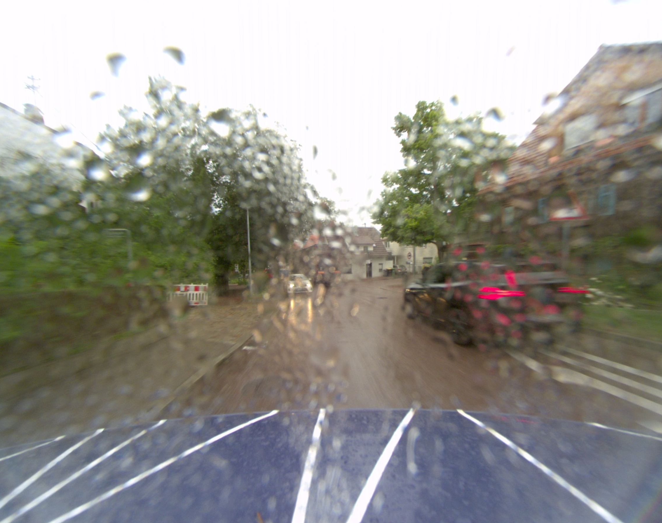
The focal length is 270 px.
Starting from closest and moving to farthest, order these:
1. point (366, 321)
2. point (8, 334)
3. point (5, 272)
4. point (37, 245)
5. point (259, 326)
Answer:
point (8, 334)
point (5, 272)
point (259, 326)
point (366, 321)
point (37, 245)

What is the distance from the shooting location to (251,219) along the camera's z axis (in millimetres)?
16885

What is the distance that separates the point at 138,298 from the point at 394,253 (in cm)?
3779

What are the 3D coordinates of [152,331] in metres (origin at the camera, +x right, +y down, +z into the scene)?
(-3.95, 1.55, 5.70)

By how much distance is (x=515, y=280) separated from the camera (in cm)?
404

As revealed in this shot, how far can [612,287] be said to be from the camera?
947 centimetres

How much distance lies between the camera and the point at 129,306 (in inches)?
200

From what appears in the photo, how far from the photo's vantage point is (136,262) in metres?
11.0

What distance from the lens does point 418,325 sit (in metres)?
7.22

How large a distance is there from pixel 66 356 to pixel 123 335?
1.15m

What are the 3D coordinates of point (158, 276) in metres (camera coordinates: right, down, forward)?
(-7.48, 0.67, 11.29)

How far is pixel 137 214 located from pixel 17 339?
988 centimetres

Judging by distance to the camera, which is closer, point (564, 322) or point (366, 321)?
point (564, 322)

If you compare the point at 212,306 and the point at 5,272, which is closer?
the point at 5,272

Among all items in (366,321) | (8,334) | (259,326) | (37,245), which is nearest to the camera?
(8,334)

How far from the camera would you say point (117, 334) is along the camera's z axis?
4684mm

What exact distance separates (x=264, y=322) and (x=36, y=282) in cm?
617

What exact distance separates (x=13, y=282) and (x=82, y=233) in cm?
1146

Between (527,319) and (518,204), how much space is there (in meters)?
12.5

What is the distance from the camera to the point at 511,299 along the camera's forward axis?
3.98 meters

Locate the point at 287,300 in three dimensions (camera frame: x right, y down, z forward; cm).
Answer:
(-260, 233, 1547)

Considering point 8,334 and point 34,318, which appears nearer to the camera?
point 8,334

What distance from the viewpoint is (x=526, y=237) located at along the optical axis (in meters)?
13.6
